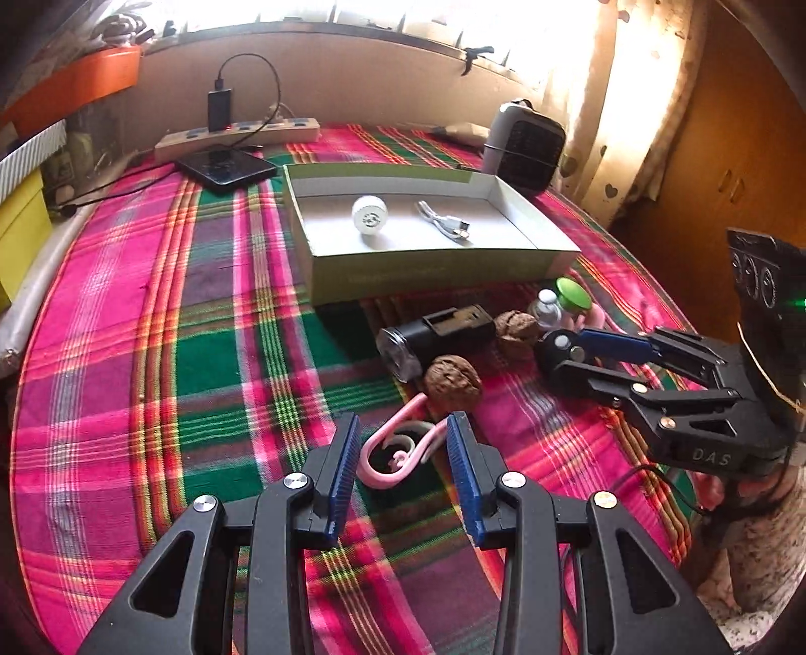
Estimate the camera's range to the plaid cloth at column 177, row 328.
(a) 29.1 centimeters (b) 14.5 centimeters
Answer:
(b) 14.5 centimeters
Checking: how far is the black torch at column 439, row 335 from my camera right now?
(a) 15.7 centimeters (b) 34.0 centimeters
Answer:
(a) 15.7 centimeters
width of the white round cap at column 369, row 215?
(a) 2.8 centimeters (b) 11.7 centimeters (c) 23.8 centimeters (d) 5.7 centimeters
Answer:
(a) 2.8 centimeters
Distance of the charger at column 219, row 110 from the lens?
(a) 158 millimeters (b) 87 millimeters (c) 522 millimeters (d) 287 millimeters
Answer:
(d) 287 millimeters
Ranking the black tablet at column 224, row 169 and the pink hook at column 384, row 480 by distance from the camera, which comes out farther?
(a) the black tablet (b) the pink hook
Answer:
(a) the black tablet
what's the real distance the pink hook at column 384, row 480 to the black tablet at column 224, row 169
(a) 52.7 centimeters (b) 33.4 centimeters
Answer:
(b) 33.4 centimeters
